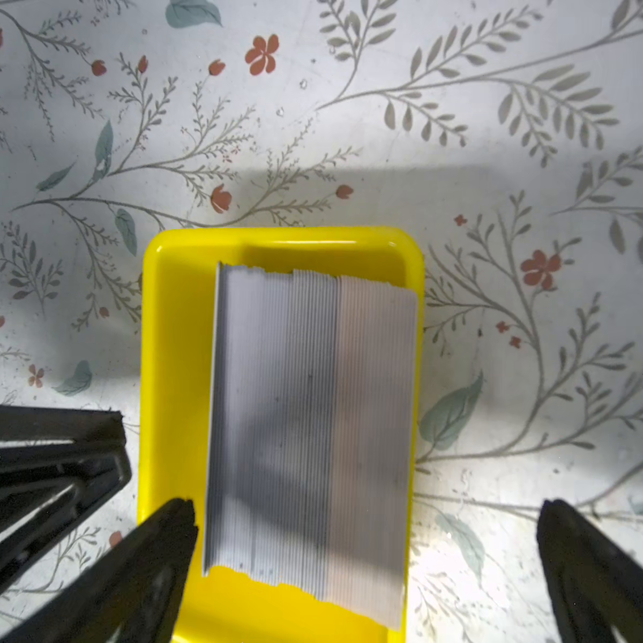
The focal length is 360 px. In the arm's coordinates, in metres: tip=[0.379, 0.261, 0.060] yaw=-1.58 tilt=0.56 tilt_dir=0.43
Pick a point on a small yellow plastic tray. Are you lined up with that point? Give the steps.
Small yellow plastic tray: at (233, 608)
Going straight down, the gripper lands at: (372, 521)
Gap right in the image: about -0.056 m
Gap up in the image: about -0.044 m
Image right, in the arm's axes = (cos(yaw), sin(yaw)) = (cos(-1.58), sin(-1.58)) = (-0.009, -1.000)
Image up, in the arm's axes = (-sin(yaw), cos(yaw)) = (1.000, -0.009)
Move = gap right * image right + gap up * image up = -0.056 * (-0.009, -1.000) + (-0.044) * (1.000, -0.009) = (-0.043, 0.056) m
New position = tip + move = (0.379, 0.261) + (-0.043, 0.056) = (0.336, 0.317) m
Distance to move = sqrt((-0.043)^2 + 0.056^2) = 0.071 m
Lined up (within 0.02 m)? 0.071 >= 0.02, so no
